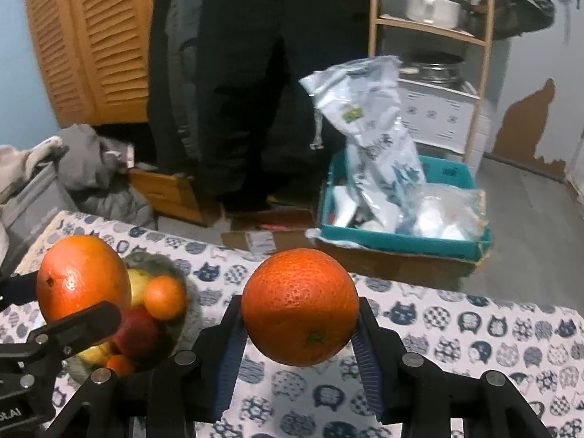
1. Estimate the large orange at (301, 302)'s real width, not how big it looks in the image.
1.6 inches
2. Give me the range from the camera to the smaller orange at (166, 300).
13.5 inches
